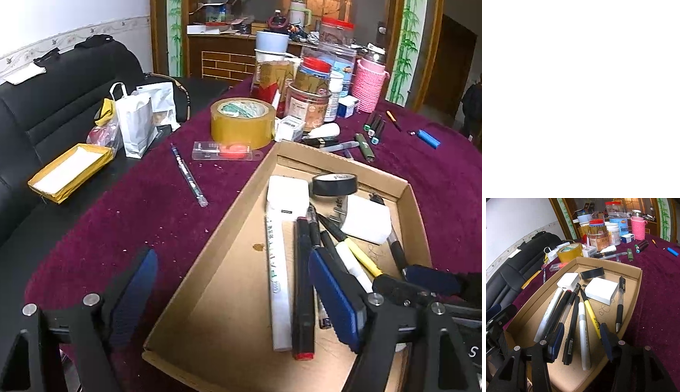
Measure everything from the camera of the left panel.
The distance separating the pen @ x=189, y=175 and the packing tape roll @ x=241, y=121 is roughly 11 cm.
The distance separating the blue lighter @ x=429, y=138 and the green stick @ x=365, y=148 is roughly 29 cm.
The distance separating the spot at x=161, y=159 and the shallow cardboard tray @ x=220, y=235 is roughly 19 cm.
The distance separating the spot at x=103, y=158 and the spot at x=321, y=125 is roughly 76 cm.
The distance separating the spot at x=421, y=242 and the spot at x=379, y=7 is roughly 145 cm.
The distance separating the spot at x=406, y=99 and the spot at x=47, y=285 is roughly 176 cm.
